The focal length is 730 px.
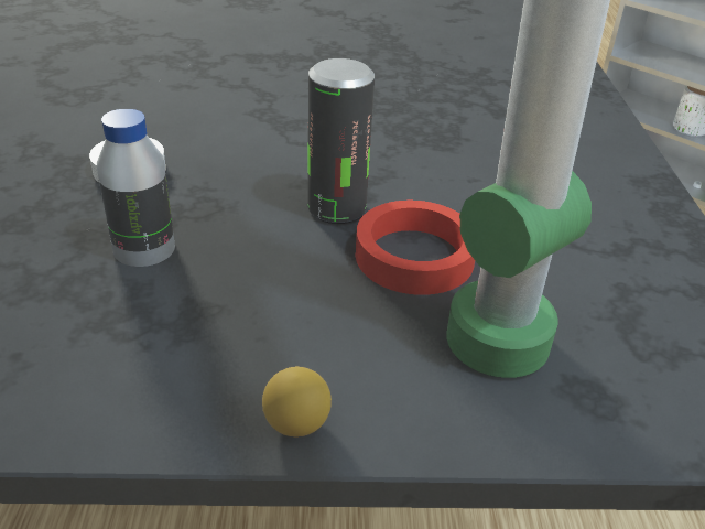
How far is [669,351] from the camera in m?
0.538

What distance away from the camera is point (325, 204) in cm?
63.5

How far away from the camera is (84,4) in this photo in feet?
3.479

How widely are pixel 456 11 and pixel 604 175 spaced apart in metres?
0.487

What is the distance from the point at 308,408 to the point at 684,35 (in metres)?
1.829

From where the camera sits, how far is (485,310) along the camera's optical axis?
1.639 ft

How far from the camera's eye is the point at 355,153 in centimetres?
60.7

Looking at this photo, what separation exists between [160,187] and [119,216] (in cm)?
3.8

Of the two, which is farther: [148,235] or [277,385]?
[148,235]

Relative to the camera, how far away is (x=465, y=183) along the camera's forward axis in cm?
71.5

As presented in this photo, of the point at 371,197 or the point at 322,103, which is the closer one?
the point at 322,103

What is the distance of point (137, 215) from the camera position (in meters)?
0.561

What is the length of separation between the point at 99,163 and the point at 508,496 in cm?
37.0

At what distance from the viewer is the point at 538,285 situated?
48.1 cm

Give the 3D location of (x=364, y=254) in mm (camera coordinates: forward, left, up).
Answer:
(586, -9, 8)

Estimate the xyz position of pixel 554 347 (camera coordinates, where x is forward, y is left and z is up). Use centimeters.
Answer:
(53.6, -14.8, -6.1)

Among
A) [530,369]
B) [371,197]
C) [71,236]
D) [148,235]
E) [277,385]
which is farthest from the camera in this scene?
[371,197]
